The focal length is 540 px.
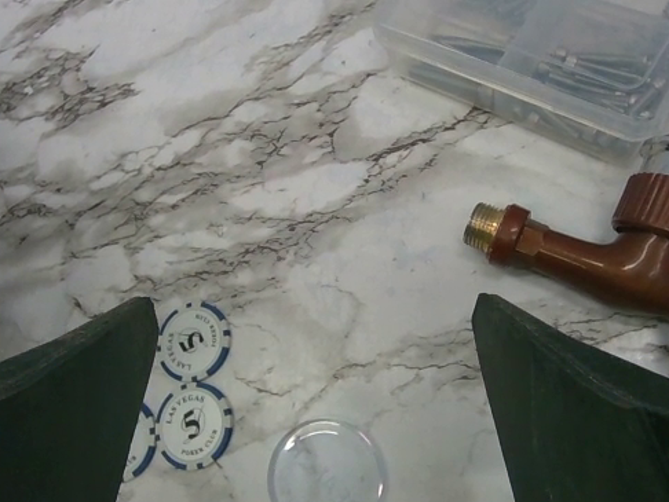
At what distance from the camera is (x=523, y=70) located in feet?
0.742

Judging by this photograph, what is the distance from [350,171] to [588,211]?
114mm

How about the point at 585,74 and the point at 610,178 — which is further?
the point at 610,178

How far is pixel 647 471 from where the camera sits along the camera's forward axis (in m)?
0.069

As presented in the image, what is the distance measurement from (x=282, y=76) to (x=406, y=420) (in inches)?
7.80

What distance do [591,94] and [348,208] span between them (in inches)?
4.70

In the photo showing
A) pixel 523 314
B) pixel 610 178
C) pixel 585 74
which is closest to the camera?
pixel 523 314

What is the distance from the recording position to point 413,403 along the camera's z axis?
235mm

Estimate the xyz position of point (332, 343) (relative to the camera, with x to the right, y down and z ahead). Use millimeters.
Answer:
(-1, 43, 253)

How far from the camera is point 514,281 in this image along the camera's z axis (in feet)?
0.783

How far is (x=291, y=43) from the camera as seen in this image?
31.4 centimetres

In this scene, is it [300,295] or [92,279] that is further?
[92,279]

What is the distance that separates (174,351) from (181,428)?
0.124 feet

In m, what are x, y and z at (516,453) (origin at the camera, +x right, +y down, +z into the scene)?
(0.040, 0.044, 0.119)

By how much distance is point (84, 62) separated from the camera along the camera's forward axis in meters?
0.359

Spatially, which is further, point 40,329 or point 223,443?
point 40,329

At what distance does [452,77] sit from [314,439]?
0.595 feet

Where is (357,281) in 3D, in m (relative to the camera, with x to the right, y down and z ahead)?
(0.011, 0.014, 0.259)

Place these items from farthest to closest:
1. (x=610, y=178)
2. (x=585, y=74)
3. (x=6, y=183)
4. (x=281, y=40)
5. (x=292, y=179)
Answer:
(x=6, y=183) > (x=281, y=40) > (x=292, y=179) > (x=610, y=178) > (x=585, y=74)

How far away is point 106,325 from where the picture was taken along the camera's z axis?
12.1 cm

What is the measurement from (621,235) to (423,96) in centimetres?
12.0

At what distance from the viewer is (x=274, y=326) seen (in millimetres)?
264

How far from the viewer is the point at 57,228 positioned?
321mm
